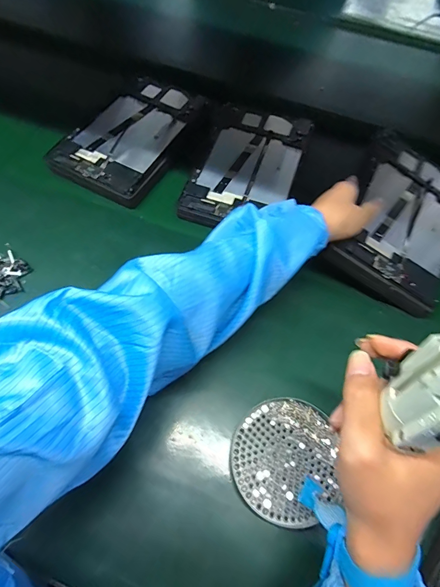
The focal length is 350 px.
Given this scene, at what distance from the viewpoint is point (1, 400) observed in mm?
196

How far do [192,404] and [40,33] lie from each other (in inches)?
46.15

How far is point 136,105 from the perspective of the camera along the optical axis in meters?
0.594

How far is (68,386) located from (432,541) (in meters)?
0.364

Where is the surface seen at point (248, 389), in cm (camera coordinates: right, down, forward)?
(3.2, 11.1, 40.7)

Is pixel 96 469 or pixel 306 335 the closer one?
pixel 96 469

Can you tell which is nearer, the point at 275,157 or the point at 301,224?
the point at 301,224

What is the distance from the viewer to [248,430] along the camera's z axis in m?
0.367

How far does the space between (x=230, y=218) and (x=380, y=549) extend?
303 mm

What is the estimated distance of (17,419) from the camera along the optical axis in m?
0.192

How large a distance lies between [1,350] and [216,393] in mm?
232

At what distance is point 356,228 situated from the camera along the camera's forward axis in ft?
1.342

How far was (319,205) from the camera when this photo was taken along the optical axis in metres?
0.399

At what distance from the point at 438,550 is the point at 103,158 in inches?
23.89

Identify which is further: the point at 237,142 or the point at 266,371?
the point at 237,142

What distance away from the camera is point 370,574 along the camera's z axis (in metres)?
0.215

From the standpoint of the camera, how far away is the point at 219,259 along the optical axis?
31.4 centimetres

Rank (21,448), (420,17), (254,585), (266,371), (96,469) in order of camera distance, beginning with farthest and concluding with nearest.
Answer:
(420,17), (266,371), (254,585), (96,469), (21,448)

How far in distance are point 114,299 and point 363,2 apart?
1.166 meters

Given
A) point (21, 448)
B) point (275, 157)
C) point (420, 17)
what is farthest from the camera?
point (420, 17)

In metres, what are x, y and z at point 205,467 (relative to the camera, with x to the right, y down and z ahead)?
(-0.014, 0.177, 0.359)

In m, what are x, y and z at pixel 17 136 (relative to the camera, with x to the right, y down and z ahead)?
(-0.338, -0.261, 0.586)

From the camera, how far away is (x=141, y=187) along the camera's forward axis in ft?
1.677
